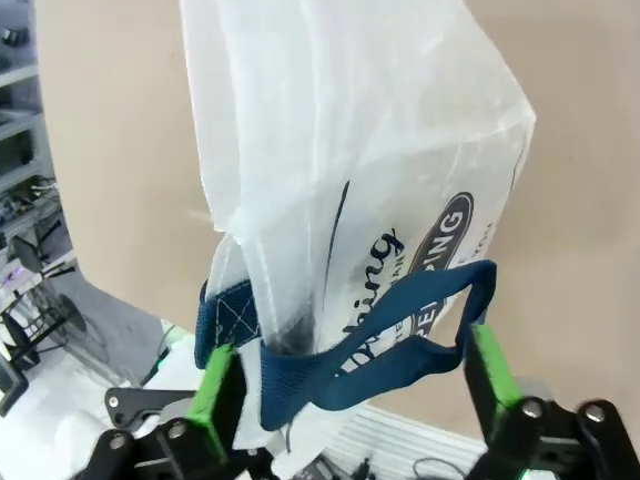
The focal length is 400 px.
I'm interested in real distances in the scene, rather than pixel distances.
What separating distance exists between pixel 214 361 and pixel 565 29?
0.337m

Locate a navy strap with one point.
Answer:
(400, 350)

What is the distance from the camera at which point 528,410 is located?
0.090 m

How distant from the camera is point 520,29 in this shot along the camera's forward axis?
0.267 metres

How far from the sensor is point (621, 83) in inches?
9.72

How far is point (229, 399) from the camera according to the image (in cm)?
11.7

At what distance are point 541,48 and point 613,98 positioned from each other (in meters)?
0.073

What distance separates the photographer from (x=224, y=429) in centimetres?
10.8

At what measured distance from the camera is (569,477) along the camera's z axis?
0.082m

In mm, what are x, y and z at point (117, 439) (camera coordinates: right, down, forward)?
(-52, 51, 86)

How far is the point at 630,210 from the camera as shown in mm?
280

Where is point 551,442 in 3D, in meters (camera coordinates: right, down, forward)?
(0.060, 0.051, 0.083)

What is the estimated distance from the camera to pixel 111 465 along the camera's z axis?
77 mm
